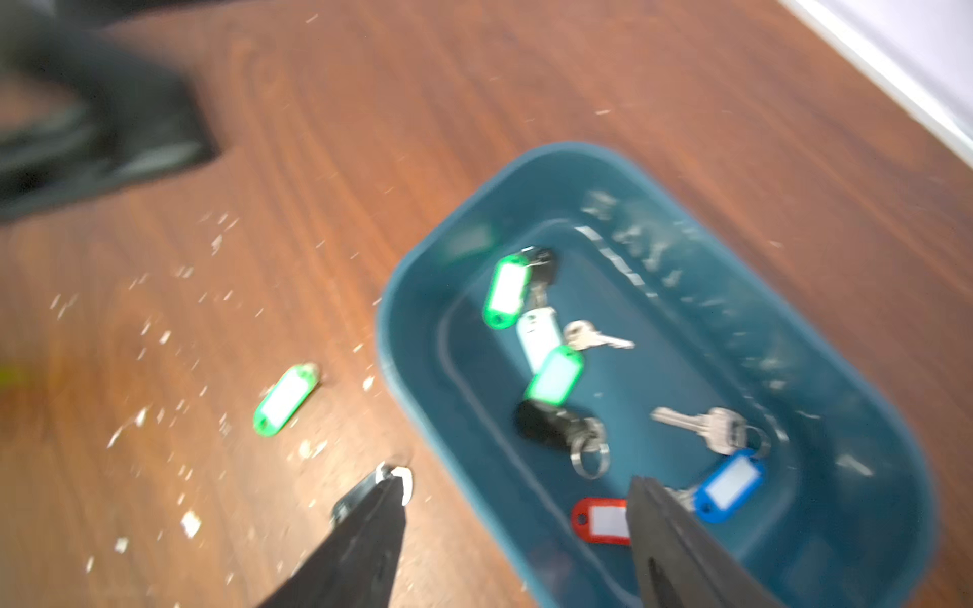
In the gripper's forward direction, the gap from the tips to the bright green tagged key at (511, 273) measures 15.3 cm.
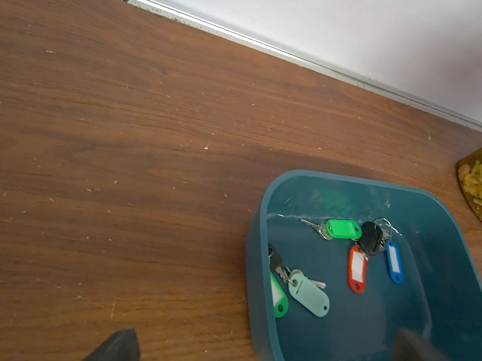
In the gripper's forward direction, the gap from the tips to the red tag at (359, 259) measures 16.9 cm.
